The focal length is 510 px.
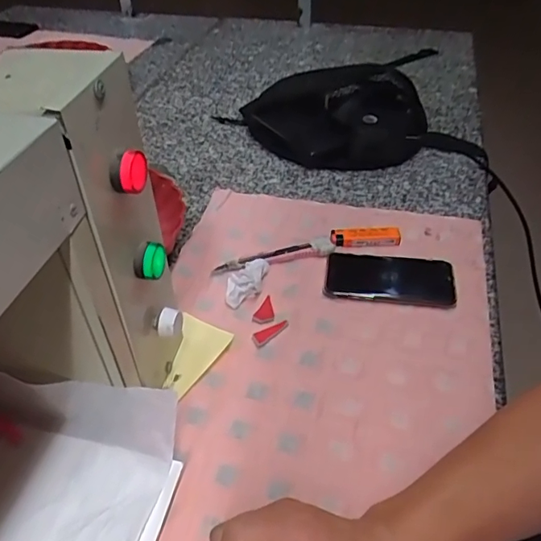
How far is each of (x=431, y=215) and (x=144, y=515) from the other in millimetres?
474

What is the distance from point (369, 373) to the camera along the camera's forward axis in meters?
0.47

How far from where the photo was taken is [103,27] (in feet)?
4.08

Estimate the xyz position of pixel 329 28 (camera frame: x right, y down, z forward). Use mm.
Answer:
(133, -545, 1158)

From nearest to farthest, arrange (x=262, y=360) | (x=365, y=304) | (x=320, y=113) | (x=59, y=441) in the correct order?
(x=59, y=441) → (x=262, y=360) → (x=365, y=304) → (x=320, y=113)

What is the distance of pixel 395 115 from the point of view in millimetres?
774

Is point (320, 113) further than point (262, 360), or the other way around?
point (320, 113)

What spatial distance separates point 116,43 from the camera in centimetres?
119.9

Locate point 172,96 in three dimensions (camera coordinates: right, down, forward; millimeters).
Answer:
(-181, -323, 951)

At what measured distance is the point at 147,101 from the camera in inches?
37.08

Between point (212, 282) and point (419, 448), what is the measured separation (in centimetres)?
27.5

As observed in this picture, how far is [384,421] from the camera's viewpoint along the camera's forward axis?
439 millimetres

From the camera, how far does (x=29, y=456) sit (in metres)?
0.41

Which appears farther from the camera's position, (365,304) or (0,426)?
(365,304)

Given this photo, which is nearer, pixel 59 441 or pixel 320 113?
pixel 59 441

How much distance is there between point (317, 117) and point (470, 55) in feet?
1.51

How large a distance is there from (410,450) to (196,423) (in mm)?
181

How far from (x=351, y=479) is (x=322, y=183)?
425 mm

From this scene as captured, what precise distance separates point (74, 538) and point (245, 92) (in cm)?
80.2

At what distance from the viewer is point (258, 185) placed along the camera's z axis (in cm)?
71.6

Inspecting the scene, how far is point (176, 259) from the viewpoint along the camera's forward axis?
0.60 metres

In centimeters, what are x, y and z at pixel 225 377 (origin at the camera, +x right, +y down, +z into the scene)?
(-4.2, 10.0, 47.6)

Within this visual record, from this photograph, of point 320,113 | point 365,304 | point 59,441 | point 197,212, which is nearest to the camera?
point 59,441
